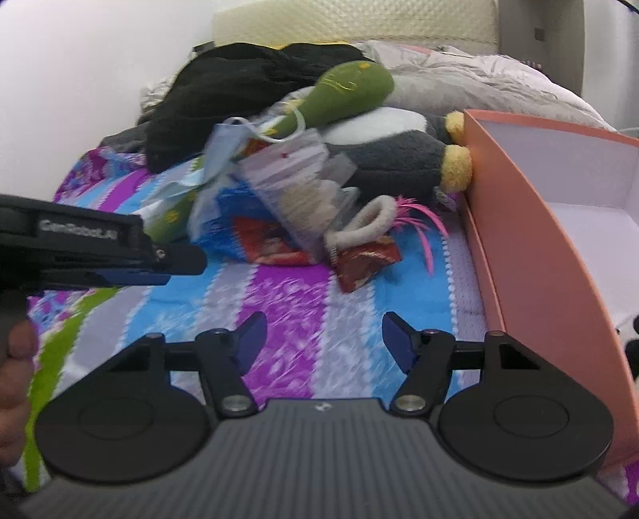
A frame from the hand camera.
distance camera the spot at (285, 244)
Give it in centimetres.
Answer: It's about 30.5 centimetres away.
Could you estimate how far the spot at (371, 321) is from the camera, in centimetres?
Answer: It's about 22.8 centimetres away.
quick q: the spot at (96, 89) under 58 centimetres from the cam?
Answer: no
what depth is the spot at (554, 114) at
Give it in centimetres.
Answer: I'd say 48.9 centimetres.
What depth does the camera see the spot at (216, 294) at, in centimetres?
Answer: Estimated at 27.8 centimetres.
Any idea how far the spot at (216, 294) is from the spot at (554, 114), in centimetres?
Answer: They're about 77.2 centimetres apart.
